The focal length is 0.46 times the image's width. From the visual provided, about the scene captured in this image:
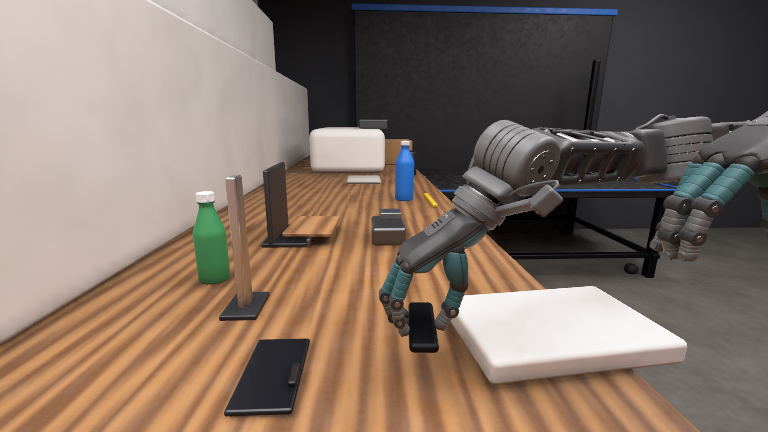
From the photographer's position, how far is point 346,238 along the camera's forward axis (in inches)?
39.97

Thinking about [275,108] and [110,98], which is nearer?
[110,98]

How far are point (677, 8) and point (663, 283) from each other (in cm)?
305.4

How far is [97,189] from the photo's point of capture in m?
0.709

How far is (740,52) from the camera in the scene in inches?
160.09

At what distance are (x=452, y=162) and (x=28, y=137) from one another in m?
3.714

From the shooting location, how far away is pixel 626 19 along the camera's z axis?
392.1 centimetres

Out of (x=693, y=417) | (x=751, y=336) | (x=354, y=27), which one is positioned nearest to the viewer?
(x=693, y=417)

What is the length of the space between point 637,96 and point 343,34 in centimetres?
334.7

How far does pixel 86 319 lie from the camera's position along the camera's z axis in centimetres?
59.5

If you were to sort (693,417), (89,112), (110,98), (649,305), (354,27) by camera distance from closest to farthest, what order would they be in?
(89,112)
(110,98)
(693,417)
(649,305)
(354,27)

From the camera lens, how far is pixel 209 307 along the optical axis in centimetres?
63.6

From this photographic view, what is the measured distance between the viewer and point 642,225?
452.7 centimetres

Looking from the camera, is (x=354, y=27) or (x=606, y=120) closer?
(x=354, y=27)

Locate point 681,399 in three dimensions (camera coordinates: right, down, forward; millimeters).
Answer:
(1408, 869, 1730)

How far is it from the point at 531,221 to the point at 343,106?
102.61 inches

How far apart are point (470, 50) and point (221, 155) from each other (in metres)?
3.186

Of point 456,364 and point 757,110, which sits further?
point 757,110

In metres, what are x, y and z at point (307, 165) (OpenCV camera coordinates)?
(-0.561, -0.371, 2.682)

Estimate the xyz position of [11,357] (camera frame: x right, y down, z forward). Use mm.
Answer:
(-509, 193, 499)

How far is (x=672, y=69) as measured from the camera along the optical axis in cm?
407.6

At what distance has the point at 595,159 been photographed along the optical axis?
48.2cm

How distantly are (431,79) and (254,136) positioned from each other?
2564 millimetres
